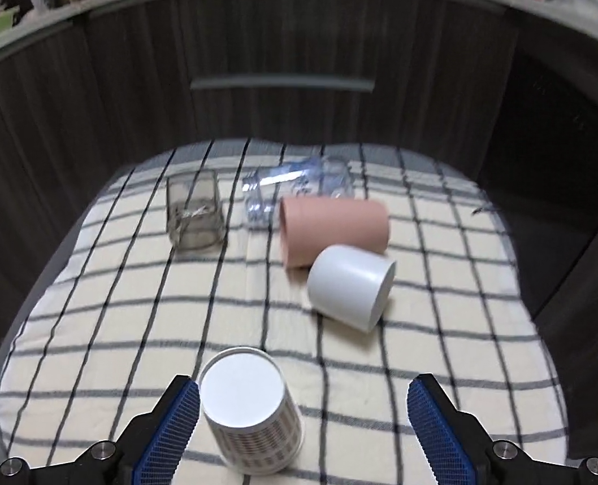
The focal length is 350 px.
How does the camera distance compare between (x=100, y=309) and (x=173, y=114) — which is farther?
(x=173, y=114)

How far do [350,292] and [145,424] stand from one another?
216 millimetres

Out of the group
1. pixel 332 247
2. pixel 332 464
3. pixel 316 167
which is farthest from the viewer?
pixel 316 167

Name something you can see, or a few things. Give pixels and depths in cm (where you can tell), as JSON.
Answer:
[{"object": "checked cloth", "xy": [355, 409], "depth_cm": 25.6}, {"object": "clear printed glass", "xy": [298, 187]}, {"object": "white cup", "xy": [352, 288], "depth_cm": 27.7}, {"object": "pink cup", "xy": [334, 231], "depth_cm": 32.7}, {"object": "patterned paper cup", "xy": [252, 418], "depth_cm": 16.8}, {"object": "smoky square glass", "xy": [195, 215]}]

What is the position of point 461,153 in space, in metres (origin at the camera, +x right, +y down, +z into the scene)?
(0.545, -0.316, 1.065)

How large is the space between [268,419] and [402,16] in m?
1.029

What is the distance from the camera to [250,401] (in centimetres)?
17.5

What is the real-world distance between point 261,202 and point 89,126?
106.1 cm

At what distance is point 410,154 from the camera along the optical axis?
54.0 cm

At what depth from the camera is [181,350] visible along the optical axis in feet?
0.970

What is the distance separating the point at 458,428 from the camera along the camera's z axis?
0.248 ft

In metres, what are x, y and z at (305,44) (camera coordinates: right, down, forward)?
(0.018, -0.596, 0.917)

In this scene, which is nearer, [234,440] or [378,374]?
[234,440]

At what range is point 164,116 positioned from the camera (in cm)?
113.6

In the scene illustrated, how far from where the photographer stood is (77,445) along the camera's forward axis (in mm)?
219

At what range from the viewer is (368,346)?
0.298 meters

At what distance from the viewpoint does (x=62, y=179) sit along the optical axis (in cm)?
96.0

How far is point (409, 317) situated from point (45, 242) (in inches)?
43.25
